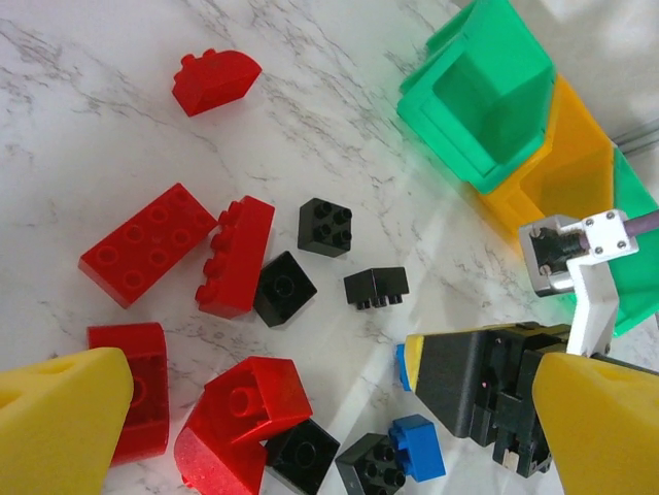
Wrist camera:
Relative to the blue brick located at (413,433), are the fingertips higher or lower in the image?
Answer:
The fingertips are higher in the image.
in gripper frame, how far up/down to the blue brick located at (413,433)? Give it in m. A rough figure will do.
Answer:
The gripper should go 0.15 metres down.
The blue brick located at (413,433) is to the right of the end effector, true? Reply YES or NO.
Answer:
YES.
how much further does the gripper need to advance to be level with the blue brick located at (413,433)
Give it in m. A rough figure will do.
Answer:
Close to 0.09 metres.
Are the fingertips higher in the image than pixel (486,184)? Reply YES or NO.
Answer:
NO.
